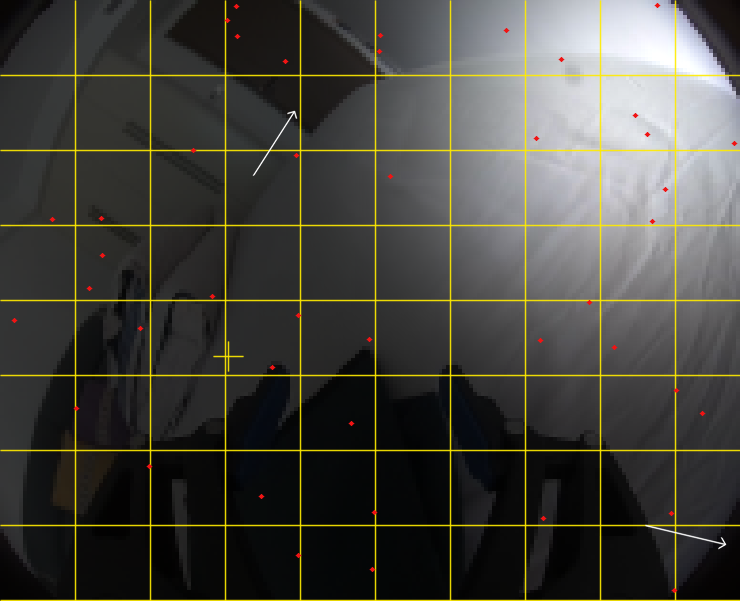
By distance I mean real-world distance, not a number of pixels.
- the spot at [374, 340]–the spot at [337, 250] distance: 14.7 cm
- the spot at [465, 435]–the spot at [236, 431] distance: 7.1 cm
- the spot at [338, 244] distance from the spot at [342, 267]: 4.5 cm
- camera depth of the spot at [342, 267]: 30.4 cm
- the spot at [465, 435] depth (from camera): 8.3 cm
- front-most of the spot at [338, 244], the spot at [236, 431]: The spot at [236, 431]
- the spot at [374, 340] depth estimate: 22.0 cm
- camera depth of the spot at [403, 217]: 26.5 cm
